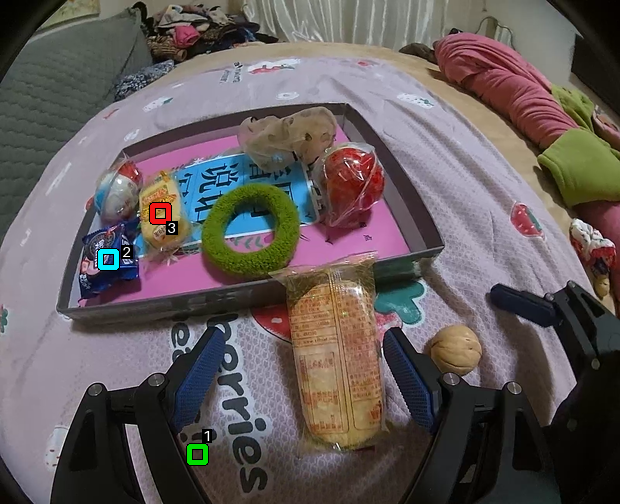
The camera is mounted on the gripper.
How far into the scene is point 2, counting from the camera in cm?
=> I'd say 13.8 centimeters.
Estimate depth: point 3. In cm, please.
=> Depth: 15.7 centimeters.
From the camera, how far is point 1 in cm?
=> 9.8 centimeters.
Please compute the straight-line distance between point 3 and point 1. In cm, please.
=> About 16.9 centimeters, straight-line.
